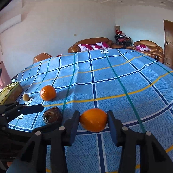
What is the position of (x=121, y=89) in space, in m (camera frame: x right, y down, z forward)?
(0.090, 0.007, 0.198)

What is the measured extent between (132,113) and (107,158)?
99mm

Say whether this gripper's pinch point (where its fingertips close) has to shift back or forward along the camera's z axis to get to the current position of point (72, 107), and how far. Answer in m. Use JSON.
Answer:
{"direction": "forward", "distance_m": 0.052}

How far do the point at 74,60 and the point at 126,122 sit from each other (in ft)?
1.149

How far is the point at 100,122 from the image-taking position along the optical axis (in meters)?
0.095

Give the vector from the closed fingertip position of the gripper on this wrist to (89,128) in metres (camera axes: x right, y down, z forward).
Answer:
(-0.007, 0.010, -0.030)

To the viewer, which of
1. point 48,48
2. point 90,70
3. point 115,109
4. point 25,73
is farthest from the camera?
point 48,48

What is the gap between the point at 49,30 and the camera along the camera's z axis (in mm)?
1948

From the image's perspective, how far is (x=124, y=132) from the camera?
6.3 centimetres

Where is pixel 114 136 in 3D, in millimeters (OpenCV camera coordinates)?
(27, 49, 67)

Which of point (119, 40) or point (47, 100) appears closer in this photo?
point (47, 100)

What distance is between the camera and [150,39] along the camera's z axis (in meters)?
2.270

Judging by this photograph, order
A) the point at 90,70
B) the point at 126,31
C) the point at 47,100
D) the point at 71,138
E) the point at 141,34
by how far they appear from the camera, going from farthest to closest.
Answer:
1. the point at 126,31
2. the point at 141,34
3. the point at 90,70
4. the point at 47,100
5. the point at 71,138

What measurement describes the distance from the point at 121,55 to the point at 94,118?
0.351 m

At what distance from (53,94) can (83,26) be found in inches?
128.68

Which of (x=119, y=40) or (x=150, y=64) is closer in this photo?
(x=150, y=64)

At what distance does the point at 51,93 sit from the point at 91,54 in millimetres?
277

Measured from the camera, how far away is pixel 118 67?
0.287 meters

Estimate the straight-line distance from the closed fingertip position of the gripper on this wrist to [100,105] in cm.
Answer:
5.2

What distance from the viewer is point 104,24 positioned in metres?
2.953

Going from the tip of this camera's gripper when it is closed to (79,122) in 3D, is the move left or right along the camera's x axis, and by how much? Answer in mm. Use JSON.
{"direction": "left", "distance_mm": 21}

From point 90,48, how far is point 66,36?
0.963 m

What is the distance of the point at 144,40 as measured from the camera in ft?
7.967

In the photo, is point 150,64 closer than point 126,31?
Yes

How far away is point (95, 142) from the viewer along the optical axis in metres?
0.109

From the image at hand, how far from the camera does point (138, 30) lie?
8.349 ft

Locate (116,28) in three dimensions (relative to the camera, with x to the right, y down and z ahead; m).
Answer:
(1.529, -3.179, 3.331)
